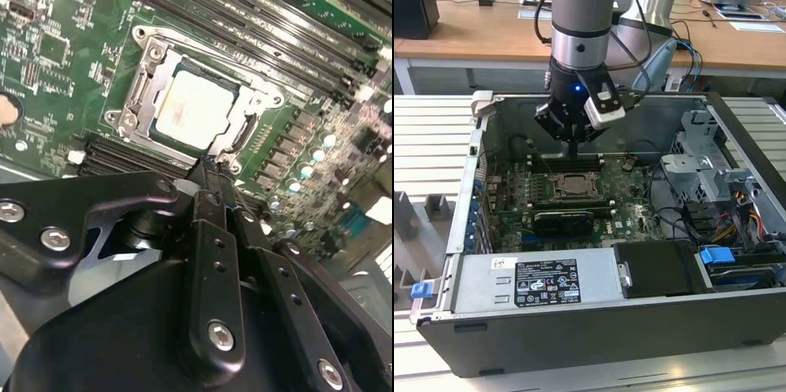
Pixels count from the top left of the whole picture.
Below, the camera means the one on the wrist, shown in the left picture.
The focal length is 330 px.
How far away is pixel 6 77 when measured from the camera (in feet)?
0.651

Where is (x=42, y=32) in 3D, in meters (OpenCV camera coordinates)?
(-0.090, -0.096, 0.185)

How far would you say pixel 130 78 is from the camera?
201 millimetres

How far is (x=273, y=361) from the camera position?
0.070 m

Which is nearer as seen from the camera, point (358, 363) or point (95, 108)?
point (358, 363)

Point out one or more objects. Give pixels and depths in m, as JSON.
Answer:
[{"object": "cover", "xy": [254, 101], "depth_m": 0.205}]

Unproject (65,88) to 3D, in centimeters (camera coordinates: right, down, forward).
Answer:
(-8.4, -6.9, 20.3)

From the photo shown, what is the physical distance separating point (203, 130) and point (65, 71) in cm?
9.3

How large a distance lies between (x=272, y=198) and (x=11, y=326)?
212 millimetres

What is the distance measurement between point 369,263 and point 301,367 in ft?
0.685

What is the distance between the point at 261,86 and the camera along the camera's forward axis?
20.5 cm

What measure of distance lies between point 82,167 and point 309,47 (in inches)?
6.44

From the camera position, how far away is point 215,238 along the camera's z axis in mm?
94

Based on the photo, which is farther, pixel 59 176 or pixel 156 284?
pixel 59 176

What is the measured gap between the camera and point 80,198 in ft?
0.276

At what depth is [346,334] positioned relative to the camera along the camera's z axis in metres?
0.093

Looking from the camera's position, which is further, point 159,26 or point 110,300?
point 159,26

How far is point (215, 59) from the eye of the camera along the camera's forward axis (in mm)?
194
